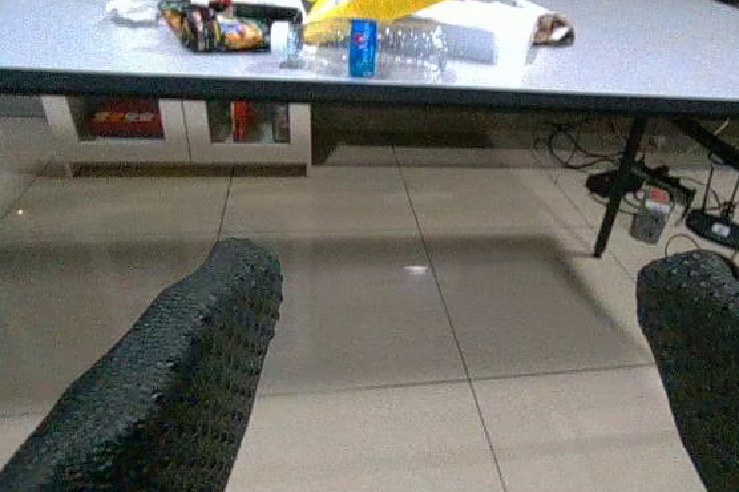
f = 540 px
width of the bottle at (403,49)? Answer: 4.8 cm.
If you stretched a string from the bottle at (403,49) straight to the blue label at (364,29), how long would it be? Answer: 4.2 cm.
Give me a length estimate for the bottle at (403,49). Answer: 15.6 cm.
